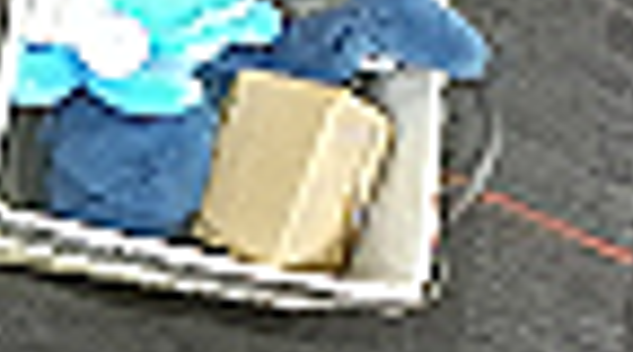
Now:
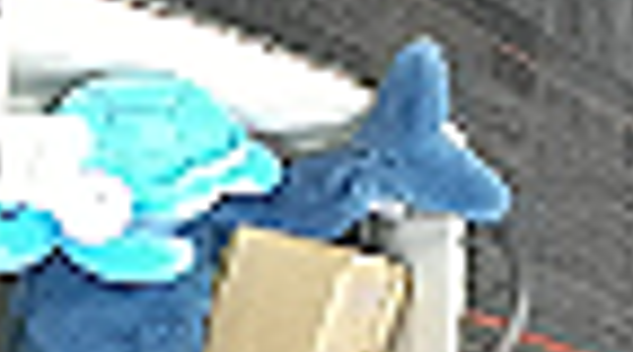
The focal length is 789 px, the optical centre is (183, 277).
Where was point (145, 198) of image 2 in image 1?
[160, 40]
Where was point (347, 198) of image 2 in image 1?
[340, 52]
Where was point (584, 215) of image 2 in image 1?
[566, 93]
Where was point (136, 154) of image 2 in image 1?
[151, 0]
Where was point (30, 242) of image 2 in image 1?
[58, 75]
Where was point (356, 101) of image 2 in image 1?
out of view
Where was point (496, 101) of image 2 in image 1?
out of view
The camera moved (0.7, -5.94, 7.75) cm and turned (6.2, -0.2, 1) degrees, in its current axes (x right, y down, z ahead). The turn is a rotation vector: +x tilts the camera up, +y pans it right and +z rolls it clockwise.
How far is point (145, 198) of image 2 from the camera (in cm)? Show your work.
Match in image 1: (160, 40)
Lens distortion: small
Corrected for the turn = (160, 40) rotated by (-6.2, 0.2, -1) degrees = (160, 131)
Shift in y = 131 - 198 = -67 px
Pixels from centre = 131 - 277 = -146 px
Depth = (focal length · move down - pixels from centre · move ahead) / shift = (789 · (-5.94) - (-146) · 7.75) / (-67) = (-4686.66 - (-1131.5)) / (-67) = -3555.16 / (-67) = 53.1 cm
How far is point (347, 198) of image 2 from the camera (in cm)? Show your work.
Match in image 1: (340, 52)
Lens distortion: small
Corrected for the turn = (340, 52) rotated by (-6.2, 0.2, -1) degrees = (336, 139)
Shift in y = 139 - 198 = -59 px
Pixels from centre = 139 - 277 = -138 px
Depth = (focal length · move down - pixels from centre · move ahead) / shift = (789 · (-5.94) - (-138) · 7.75) / (-59) = (-4686.66 - (-1069.5)) / (-59) = -3617.16 / (-59) = 61.3 cm
